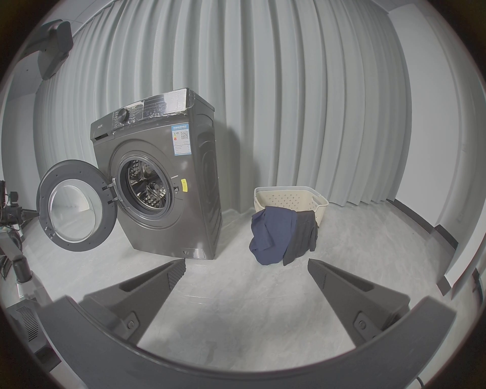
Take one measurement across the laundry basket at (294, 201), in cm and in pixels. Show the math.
True size ~ 40.6 cm
Opposite edges: (254, 193), (325, 208)
Apparent size = sqrt((325 - 254)**2 + (208 - 193)**2) = 73 px
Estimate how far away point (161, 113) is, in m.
0.37
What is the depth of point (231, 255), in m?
0.76
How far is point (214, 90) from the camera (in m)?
0.75
